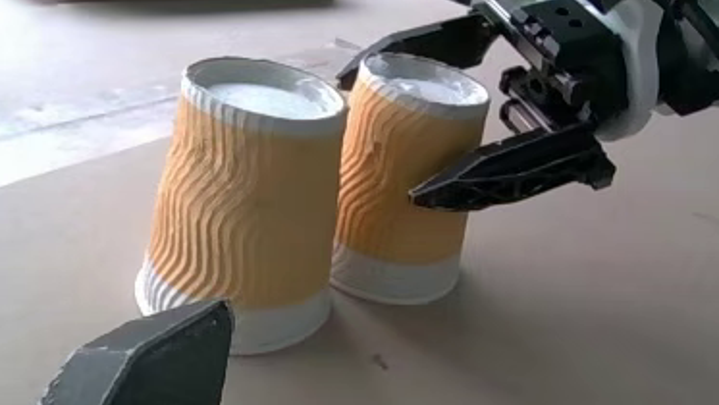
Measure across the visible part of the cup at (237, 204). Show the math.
True size: about 5.9 cm
Endpoints: (160, 186), (335, 227)
Size in pixels = sqrt((335 - 160)^2 + (227 - 186)^2) = 180 px
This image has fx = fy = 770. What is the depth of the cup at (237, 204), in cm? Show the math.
Depth = focal length * true size / size in pixels = 770 * 5.9 / 180 = 25.2 cm
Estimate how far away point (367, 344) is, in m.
0.283
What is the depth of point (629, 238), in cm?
42.1
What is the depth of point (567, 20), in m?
0.302
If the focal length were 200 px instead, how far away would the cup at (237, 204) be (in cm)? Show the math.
Depth = focal length * true size / size in pixels = 200 * 5.9 / 180 = 6.6 cm
